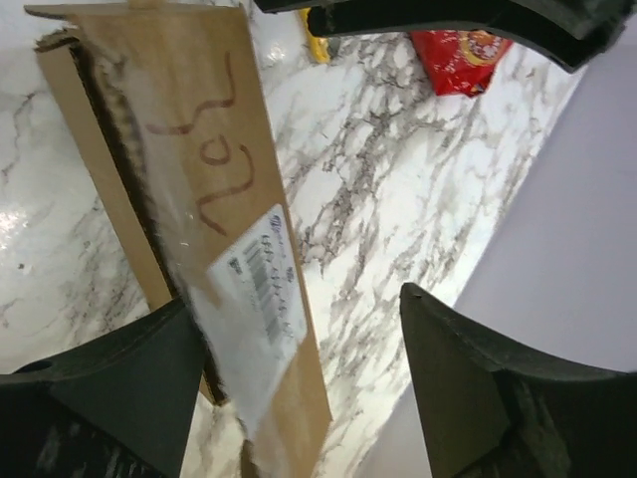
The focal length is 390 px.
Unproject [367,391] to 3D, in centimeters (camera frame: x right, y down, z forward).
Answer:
(6.3, 20.3, 52.6)

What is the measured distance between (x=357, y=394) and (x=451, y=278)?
0.213 m

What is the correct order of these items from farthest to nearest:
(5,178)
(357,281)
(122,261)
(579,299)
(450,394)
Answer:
1. (579,299)
2. (357,281)
3. (122,261)
4. (5,178)
5. (450,394)

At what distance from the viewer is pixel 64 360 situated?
79 mm

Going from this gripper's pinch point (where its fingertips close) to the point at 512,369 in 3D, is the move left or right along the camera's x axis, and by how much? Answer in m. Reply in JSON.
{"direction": "right", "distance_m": 0.040}

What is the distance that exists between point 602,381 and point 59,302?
0.297m

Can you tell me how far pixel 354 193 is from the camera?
0.394 m

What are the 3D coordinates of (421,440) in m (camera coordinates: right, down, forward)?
(0.144, 0.287, 0.558)

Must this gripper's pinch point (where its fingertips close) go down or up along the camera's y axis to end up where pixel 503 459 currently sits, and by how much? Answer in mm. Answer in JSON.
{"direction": "down", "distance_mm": 20}

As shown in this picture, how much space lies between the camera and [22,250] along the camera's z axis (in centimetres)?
23.5

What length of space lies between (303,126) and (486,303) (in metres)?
0.412

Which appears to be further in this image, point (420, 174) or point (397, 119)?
point (420, 174)

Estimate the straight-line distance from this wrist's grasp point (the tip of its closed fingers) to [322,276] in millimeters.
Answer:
254

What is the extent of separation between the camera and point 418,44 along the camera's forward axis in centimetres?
37.0

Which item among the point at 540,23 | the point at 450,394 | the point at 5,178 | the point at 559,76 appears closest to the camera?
the point at 450,394

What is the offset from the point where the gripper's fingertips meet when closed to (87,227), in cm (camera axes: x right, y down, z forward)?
(-14.7, -2.8, 10.4)

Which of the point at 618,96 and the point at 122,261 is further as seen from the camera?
the point at 618,96

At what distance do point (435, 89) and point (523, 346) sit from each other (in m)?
0.367

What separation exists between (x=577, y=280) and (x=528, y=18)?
481 mm

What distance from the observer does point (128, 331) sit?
98 mm

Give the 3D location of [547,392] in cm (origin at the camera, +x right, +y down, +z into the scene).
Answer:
(3.1, 2.1, 5.2)

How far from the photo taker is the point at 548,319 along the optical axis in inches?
20.53

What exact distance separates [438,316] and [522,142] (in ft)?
1.852

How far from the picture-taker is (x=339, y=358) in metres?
0.464

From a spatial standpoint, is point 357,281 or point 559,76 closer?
point 357,281

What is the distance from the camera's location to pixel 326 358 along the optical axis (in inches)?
17.65

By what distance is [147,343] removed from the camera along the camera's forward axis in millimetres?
93
